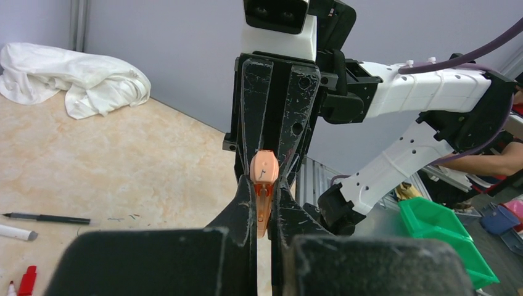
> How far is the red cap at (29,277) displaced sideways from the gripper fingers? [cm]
2.8 centimeters left
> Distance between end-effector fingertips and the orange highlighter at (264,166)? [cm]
about 1.3 centimeters
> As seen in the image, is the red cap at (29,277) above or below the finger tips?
below
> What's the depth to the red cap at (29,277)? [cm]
about 3.1 centimeters
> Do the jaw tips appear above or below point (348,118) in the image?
below
